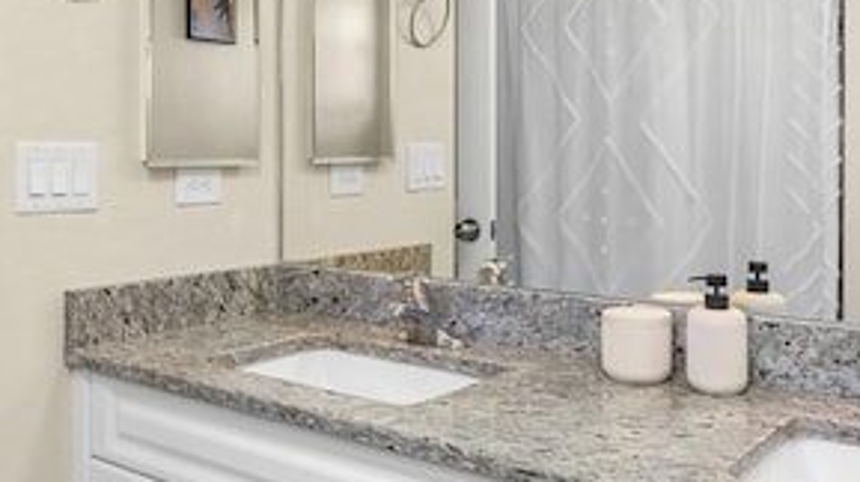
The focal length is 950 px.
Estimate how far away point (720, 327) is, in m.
1.430
